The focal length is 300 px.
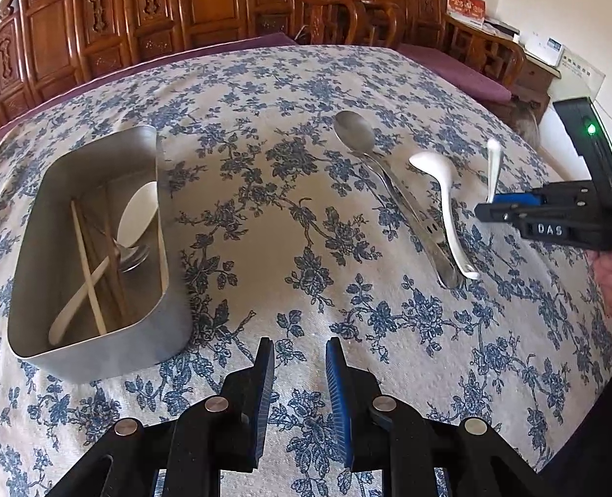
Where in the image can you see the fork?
(491, 169)

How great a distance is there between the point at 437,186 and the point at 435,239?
0.267ft

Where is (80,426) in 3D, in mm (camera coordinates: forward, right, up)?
(127, -146, -111)

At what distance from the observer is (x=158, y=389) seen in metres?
0.153

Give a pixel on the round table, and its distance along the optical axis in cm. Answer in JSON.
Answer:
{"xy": [301, 243], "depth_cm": 22.7}

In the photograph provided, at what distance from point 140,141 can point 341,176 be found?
0.198m

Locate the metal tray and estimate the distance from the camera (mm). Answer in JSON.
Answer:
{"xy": [105, 252], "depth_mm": 212}

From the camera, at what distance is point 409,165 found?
0.999 ft

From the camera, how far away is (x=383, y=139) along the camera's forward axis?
13.12 inches

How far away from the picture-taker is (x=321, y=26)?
816 mm

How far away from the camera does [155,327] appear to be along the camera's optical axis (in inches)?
5.37

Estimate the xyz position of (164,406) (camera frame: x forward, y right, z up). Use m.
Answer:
(0.147, -0.085, -0.093)

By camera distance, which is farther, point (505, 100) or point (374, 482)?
point (505, 100)

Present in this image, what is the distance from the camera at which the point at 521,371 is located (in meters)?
0.170

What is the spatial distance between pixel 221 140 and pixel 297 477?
1.050 ft

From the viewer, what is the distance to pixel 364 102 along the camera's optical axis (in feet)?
1.292

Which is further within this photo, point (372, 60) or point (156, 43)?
point (156, 43)

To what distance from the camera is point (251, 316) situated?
189 millimetres

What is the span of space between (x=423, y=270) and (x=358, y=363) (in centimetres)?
9.3

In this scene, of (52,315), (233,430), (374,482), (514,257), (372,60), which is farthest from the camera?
(372,60)
